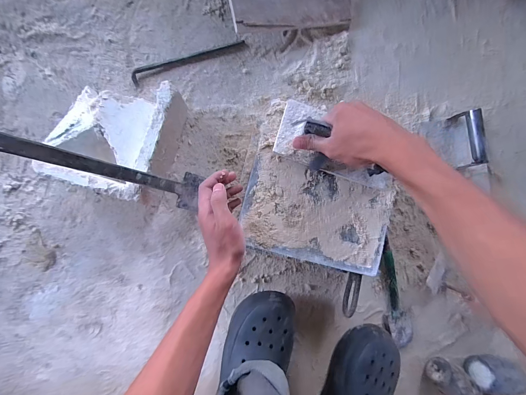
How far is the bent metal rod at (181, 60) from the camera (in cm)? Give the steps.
Edges: (133, 83), (242, 40)
True size ≈ 23.1 cm
Apparent size = √((242 - 133)² + (83 - 40)²) = 117 px
Focal length ≈ 260 px
Distance = focal length × true size / apparent size = 260 × 23.1 / 117 = 51.3 cm
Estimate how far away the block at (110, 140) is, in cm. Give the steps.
Edges: (42, 142), (178, 142)
True size ≈ 23.7 cm
Apparent size = 178 - 42 = 136 px
Distance = focal length × true size / apparent size = 260 × 23.7 / 136 = 45.3 cm
